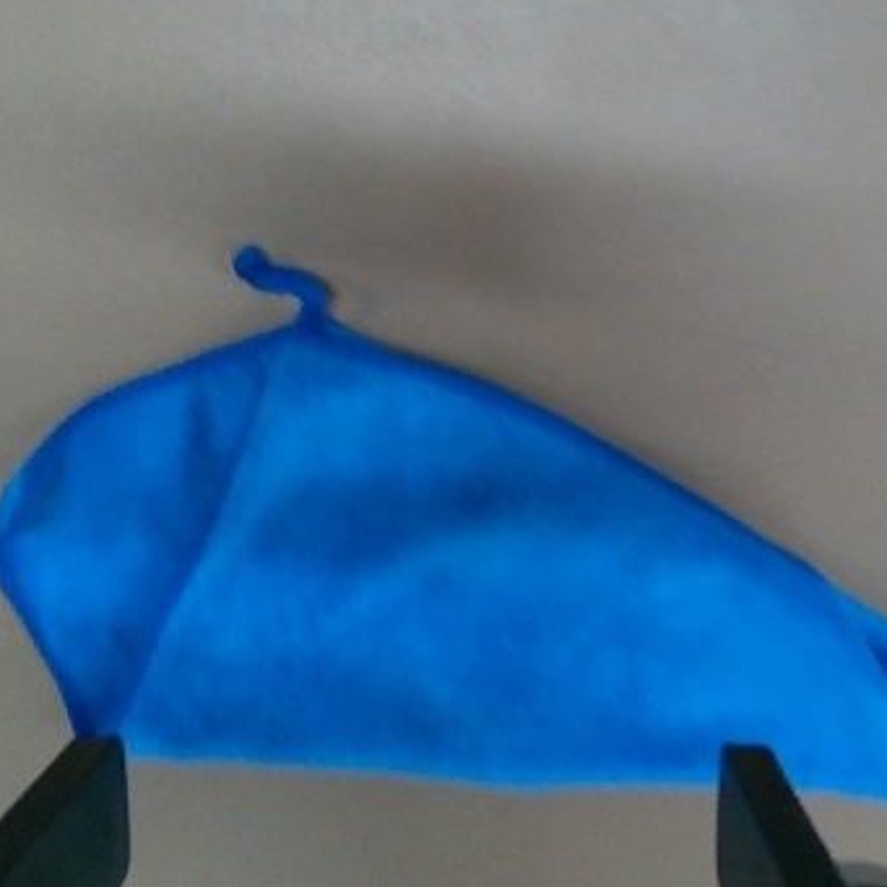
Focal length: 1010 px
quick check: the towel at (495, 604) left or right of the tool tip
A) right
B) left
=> A
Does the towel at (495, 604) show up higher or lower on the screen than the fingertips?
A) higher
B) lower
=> A
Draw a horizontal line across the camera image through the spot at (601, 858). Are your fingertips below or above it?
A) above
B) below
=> A
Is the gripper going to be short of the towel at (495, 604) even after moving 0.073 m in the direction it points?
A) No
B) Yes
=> B
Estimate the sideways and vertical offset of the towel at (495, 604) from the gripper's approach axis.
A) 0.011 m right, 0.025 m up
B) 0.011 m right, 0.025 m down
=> B
